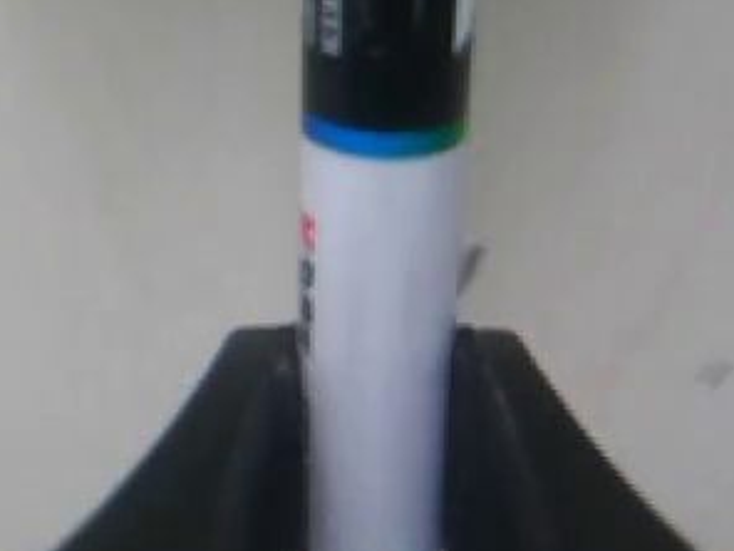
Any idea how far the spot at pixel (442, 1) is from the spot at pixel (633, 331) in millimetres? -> about 75 mm
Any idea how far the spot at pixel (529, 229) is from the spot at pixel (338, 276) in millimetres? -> about 53 mm
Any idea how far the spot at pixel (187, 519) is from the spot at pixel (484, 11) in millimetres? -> about 69 mm
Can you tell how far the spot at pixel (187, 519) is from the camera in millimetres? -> about 85 mm
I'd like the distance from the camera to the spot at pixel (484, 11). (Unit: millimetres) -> about 131 mm
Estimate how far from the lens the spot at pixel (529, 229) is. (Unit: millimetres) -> about 146 mm
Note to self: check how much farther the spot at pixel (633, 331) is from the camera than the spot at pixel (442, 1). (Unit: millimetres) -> about 65 mm
